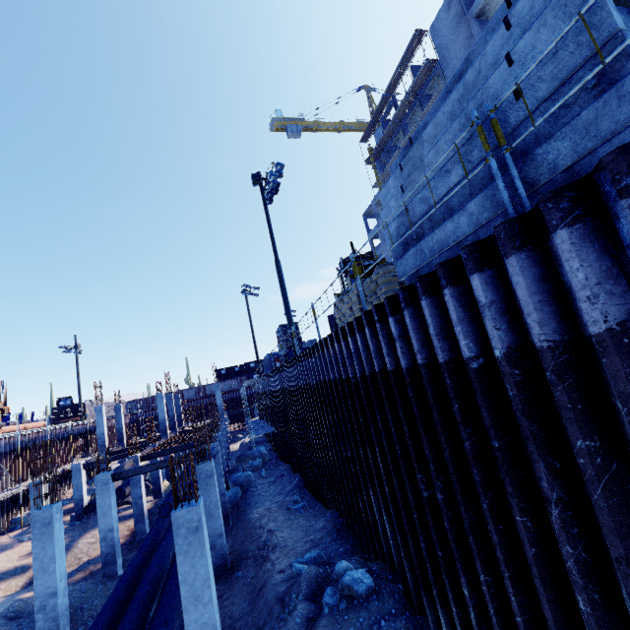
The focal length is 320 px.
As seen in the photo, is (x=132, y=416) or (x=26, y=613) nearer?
(x=26, y=613)

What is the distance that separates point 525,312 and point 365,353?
387cm

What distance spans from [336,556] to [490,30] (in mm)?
11715

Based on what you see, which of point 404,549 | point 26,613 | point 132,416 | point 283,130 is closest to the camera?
point 404,549

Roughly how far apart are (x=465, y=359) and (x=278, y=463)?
22990 millimetres

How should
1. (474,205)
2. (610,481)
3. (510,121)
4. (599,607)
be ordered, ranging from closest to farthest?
(610,481)
(599,607)
(510,121)
(474,205)

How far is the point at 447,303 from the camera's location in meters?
4.03

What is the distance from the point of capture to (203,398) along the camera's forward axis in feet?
189

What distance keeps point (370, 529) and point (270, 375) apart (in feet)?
48.8

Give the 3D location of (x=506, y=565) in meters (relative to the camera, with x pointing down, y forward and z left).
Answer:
(3.03, 3.80, -2.31)

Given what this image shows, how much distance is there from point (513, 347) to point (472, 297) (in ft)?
2.51

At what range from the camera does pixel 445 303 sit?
14.0ft

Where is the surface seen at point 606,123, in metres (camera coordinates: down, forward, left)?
(-1.68, 2.76, -2.56)

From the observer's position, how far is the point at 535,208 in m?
2.89

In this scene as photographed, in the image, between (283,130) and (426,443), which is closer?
(426,443)

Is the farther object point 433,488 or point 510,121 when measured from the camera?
point 433,488

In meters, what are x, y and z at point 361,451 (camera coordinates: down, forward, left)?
(3.34, 7.71, -1.14)

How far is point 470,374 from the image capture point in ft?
12.6

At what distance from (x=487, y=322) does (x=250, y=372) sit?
2569 inches

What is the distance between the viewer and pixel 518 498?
350cm

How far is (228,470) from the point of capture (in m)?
25.1

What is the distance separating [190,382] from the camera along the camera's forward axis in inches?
2776

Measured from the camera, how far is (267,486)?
18781 mm
